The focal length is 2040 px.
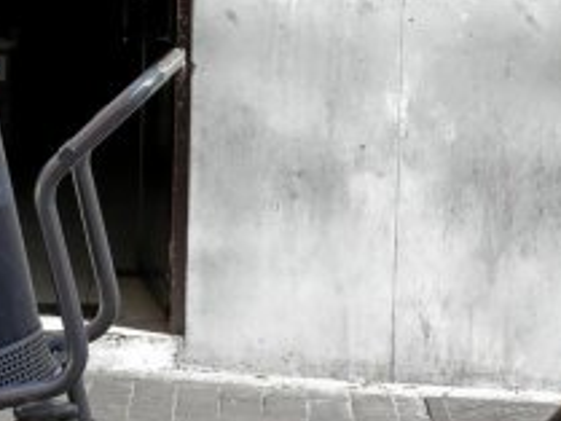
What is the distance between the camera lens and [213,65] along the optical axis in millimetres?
7621

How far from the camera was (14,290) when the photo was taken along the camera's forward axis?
515cm

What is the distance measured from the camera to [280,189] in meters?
7.67

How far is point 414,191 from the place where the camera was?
764cm

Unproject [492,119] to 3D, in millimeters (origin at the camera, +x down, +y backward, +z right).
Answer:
(-332, -7581, 772)

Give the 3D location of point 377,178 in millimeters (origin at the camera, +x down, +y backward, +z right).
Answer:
(-118, -7633, 356)

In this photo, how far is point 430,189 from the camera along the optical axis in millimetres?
7629

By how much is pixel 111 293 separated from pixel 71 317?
0.36 meters

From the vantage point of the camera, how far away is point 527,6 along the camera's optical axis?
7.54m

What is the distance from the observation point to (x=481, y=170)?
7619 mm

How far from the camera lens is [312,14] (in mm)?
7575

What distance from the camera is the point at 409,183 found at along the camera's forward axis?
7.63 m

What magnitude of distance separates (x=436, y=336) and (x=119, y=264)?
2237mm

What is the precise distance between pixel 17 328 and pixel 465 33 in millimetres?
2908

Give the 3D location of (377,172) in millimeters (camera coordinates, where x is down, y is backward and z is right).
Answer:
(-138, -7630, 355)

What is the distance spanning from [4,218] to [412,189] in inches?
109
